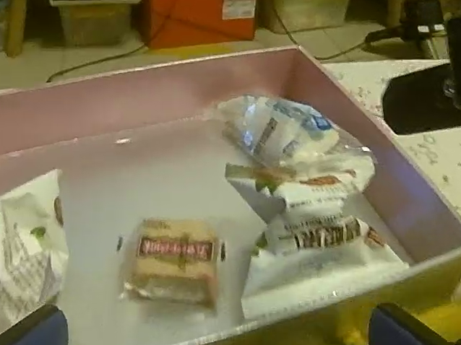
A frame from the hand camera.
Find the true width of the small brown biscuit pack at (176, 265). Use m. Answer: Around 0.041 metres.
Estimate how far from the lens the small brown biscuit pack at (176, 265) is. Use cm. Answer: Around 24.6 centimetres.
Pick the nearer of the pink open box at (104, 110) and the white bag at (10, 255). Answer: The white bag.
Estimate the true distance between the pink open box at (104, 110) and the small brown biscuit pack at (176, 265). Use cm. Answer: Around 14.0 centimetres.
